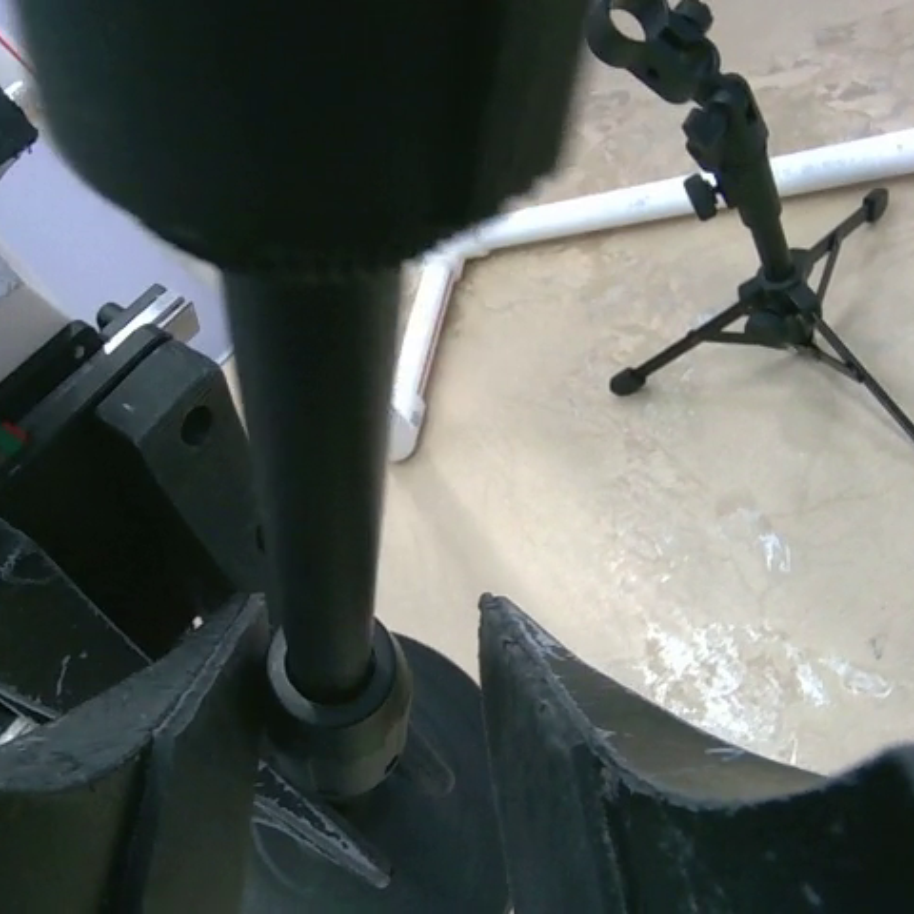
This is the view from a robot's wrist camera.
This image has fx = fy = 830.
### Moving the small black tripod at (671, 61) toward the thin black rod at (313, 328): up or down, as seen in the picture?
Down.

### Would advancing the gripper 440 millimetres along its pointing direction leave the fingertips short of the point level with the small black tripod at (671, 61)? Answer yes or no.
No.

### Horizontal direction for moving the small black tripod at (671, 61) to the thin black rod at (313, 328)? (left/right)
Left.

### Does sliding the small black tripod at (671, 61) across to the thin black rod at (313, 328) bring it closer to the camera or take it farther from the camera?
Closer.

